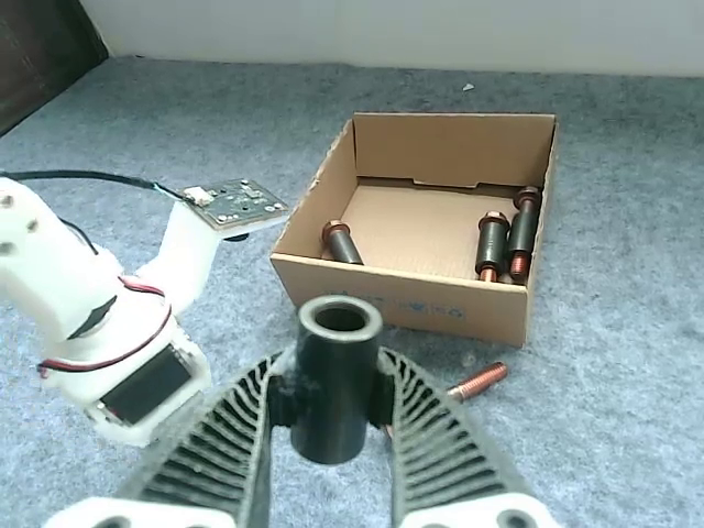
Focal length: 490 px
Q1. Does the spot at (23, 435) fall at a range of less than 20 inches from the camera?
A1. Yes.

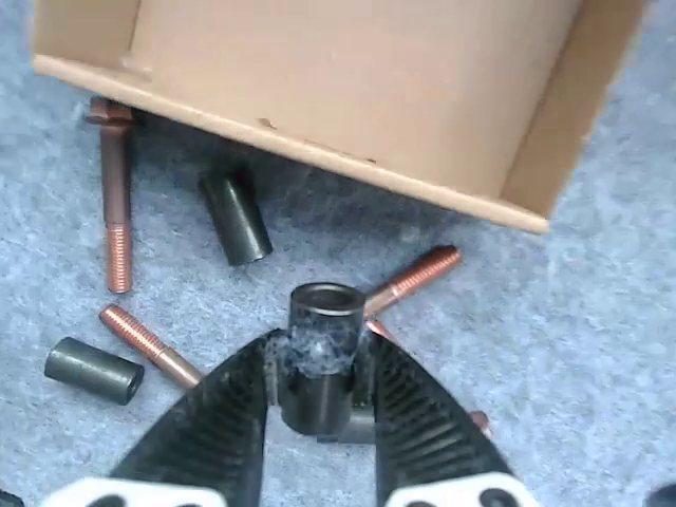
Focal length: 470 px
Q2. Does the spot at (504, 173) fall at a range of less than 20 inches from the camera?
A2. Yes.

